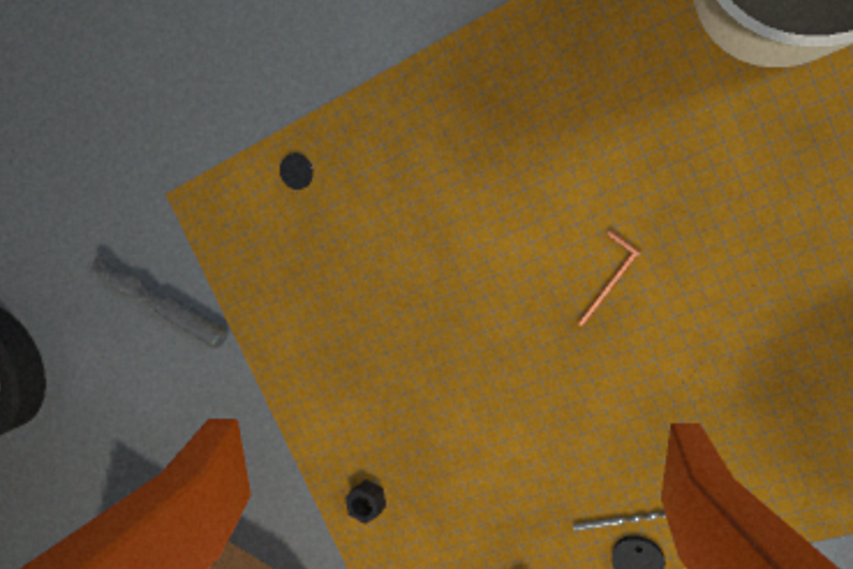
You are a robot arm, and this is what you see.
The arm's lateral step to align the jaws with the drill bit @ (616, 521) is 0.07 m to the right.
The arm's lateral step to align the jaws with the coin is 0.10 m to the left.
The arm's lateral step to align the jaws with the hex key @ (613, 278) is 0.06 m to the right.
